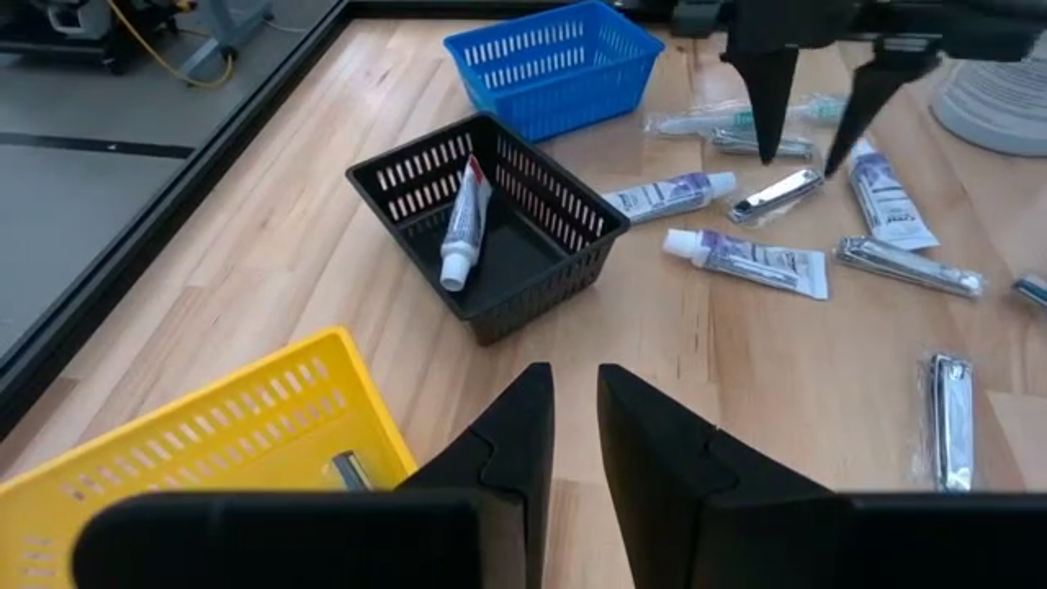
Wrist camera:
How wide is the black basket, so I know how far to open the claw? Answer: About 0.114 metres.
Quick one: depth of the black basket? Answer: About 0.353 metres.
